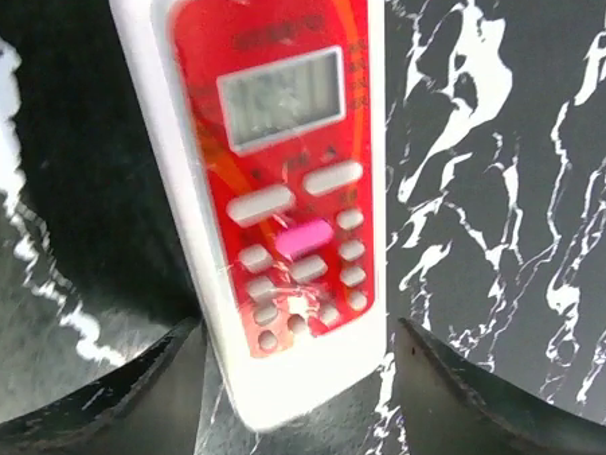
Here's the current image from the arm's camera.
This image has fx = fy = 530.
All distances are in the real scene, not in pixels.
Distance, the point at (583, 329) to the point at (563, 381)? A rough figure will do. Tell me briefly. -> I get 44 mm.
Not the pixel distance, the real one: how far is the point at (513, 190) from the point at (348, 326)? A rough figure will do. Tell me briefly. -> 83 mm or so.
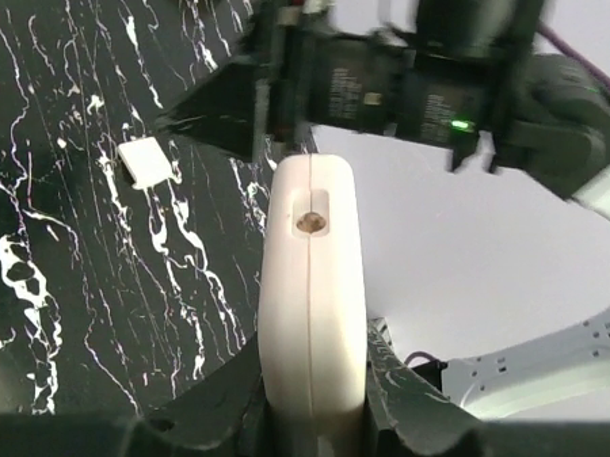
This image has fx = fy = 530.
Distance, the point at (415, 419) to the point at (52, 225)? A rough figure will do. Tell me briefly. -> I get 305 mm.
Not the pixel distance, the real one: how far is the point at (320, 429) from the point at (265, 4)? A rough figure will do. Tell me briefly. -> 264 mm or so.
